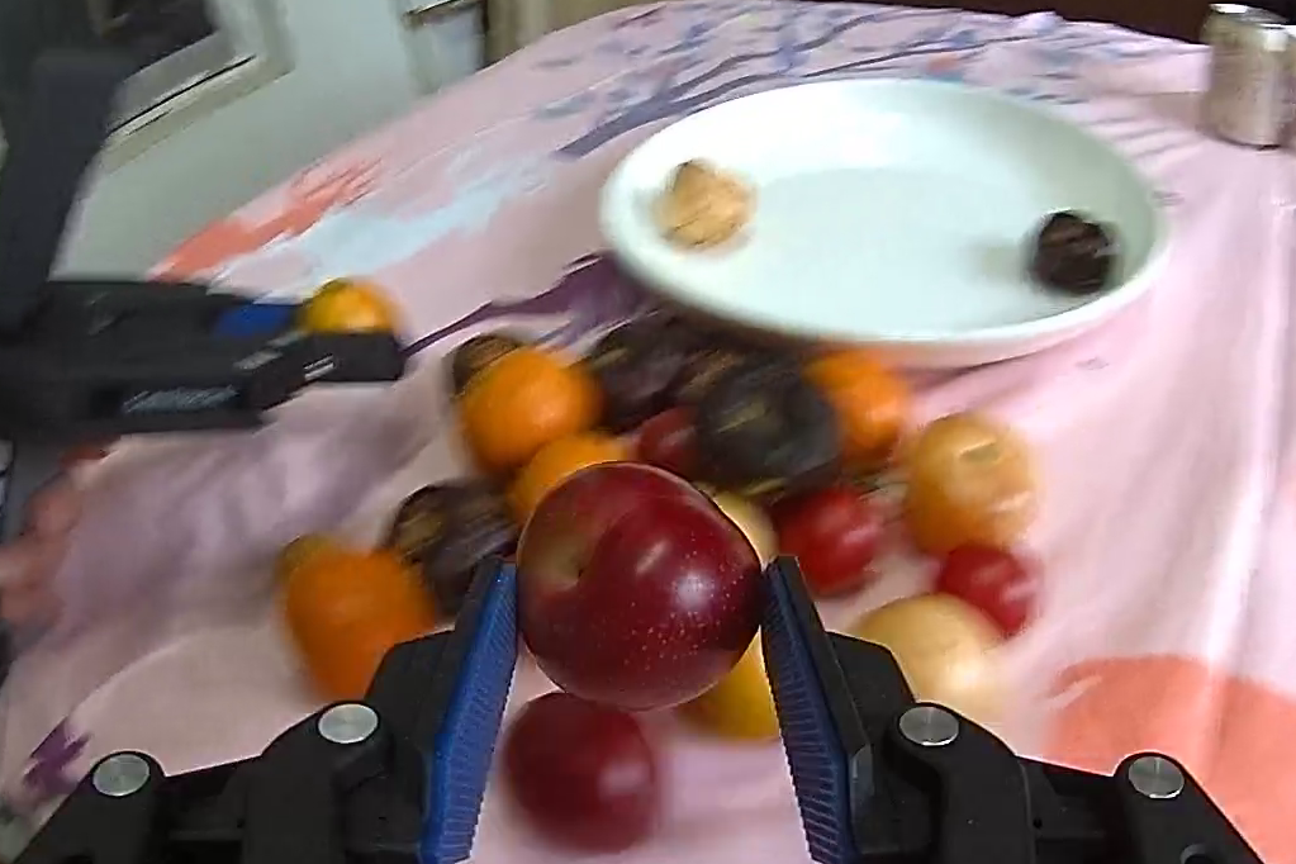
line length the orange @ 527,400 to the can @ 1253,86 = 19.7 inches.
the red apple @ 640,589 width (real) = 1.5 inches.
the orange @ 527,400 distance from viewpoint = 9.4 inches.
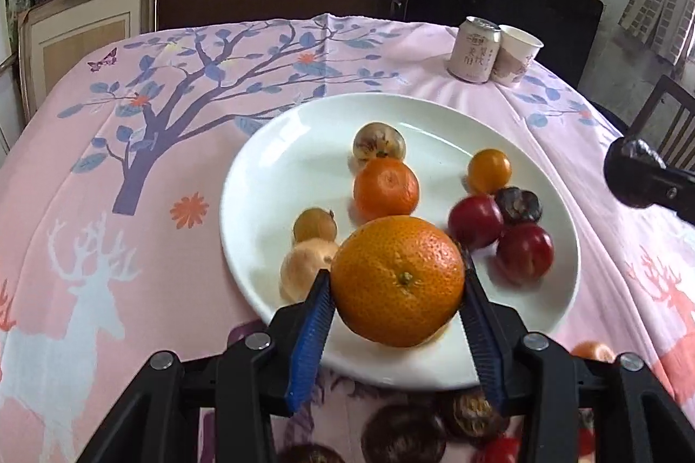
line length the red tomato @ 525,251 to the white plate @ 293,166 = 7.1 inches.
the mandarin @ 399,270 width (real) = 1.8 inches.
the white plate @ 293,166 distance from viewpoint = 9.9 inches.
